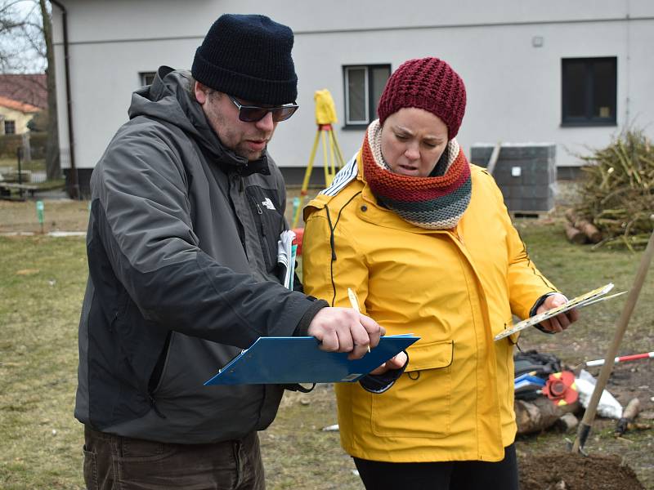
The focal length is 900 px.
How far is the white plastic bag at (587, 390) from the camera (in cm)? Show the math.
Opposite edges: (575, 376), (619, 418)
True span ≈ 35.1 cm
Apparent span = sqrt((619 - 575)^2 + (418 - 376)^2) = 61 px
Distance from the camera = focal length * true span / apparent span = 900 * 35.1 / 61 = 517.9 cm
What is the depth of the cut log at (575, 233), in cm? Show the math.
Opposite edges: (564, 226), (587, 240)
True span ≈ 34.5 cm
Apparent span = sqrt((587 - 564)^2 + (240 - 226)^2) = 27 px
Distance from the camera = focal length * true span / apparent span = 900 * 34.5 / 27 = 1150.0 cm
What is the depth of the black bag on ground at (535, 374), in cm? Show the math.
Opposite edges: (532, 349), (532, 399)
True span ≈ 29.6 cm
Apparent span = 399 - 349 = 50 px
Distance from the camera = focal length * true span / apparent span = 900 * 29.6 / 50 = 532.8 cm
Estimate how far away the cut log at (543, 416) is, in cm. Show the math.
Opposite edges: (515, 415), (579, 408)
True span ≈ 35.3 cm
Apparent span = sqrt((579 - 515)^2 + (415 - 408)^2) = 64 px
Distance from the camera = focal length * true span / apparent span = 900 * 35.3 / 64 = 496.4 cm
